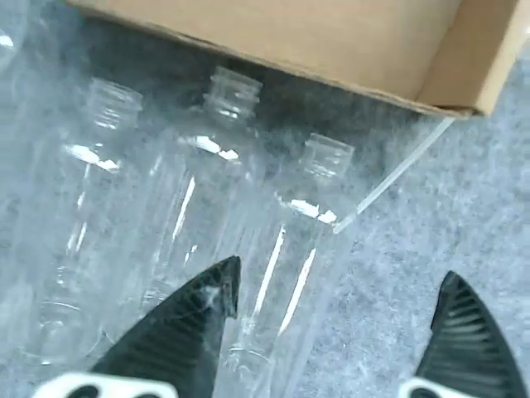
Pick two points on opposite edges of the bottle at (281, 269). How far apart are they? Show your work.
True size: about 4.1 cm
Edge pixels: (247, 259), (332, 285)
Size in pixels = sqrt((332 - 247)^2 + (285 - 259)^2) = 89 px
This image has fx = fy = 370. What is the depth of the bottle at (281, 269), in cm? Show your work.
Depth = focal length * true size / size in pixels = 370 * 4.1 / 89 = 17.0 cm
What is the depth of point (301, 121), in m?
0.158
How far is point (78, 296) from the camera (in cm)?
17.9
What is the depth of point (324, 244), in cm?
16.8
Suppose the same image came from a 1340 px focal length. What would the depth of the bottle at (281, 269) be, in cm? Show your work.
Depth = focal length * true size / size in pixels = 1340 * 4.1 / 89 = 61.7 cm
